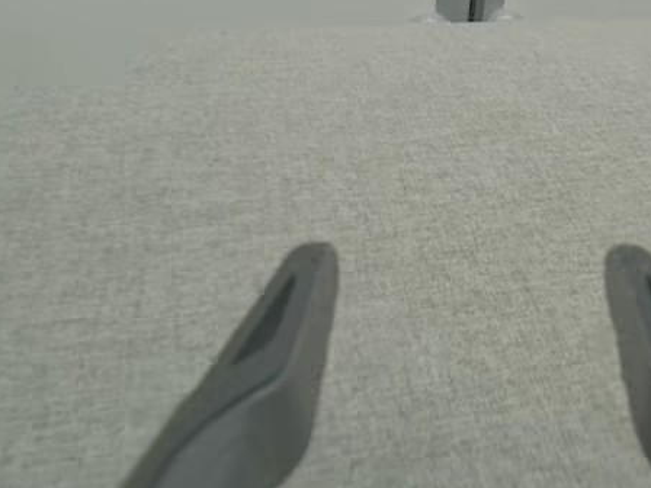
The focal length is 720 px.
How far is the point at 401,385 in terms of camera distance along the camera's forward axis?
5.81 inches

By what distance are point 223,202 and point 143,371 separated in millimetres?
56

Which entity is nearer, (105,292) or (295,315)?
(295,315)

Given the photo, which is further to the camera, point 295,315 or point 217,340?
point 217,340

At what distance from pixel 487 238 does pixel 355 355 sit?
5.0cm

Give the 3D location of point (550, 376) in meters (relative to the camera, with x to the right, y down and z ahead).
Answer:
(0.047, 0.029, 0.146)

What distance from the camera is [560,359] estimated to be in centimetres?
14.9

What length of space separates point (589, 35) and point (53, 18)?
44.8cm

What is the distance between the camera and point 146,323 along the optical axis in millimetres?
166

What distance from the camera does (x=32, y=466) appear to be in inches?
5.59

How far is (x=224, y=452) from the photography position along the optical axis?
7.5cm

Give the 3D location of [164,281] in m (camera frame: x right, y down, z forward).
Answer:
(-0.036, 0.008, 0.176)

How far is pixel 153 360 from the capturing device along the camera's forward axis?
15.8cm

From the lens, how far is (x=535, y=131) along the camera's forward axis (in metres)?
0.22

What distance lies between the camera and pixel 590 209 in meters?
0.19

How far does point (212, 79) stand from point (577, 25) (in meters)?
0.15

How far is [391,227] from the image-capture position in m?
0.18

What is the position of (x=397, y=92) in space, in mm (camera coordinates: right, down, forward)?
(24, -52, 242)

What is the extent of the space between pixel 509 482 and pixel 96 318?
0.312ft

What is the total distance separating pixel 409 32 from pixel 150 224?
142mm
